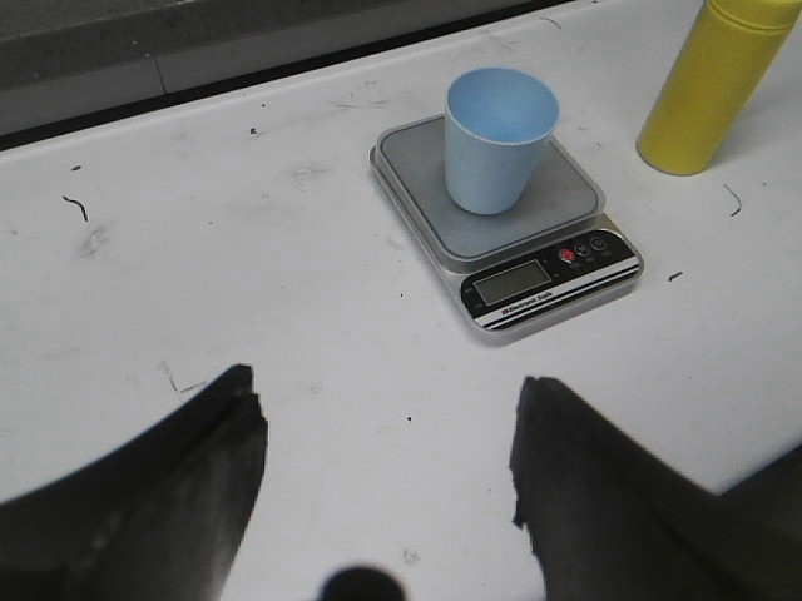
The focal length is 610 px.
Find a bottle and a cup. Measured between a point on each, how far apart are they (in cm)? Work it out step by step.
Bottle: pixel (736, 36), depth ≈ 43.9 cm
Cup: pixel (503, 112), depth ≈ 44.3 cm
Offset in the image plane ≈ 17.2 cm
Depth offset = 44.3 − 43.9 = 0.4 cm
Distance = √(offset in the image plane² + depth offset²) = √(17.2² + 0.4²) = 17.2 cm
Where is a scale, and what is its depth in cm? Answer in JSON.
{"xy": [530, 266], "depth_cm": 45.0}
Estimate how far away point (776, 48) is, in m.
0.448
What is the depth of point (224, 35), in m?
0.533
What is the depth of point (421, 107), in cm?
58.2
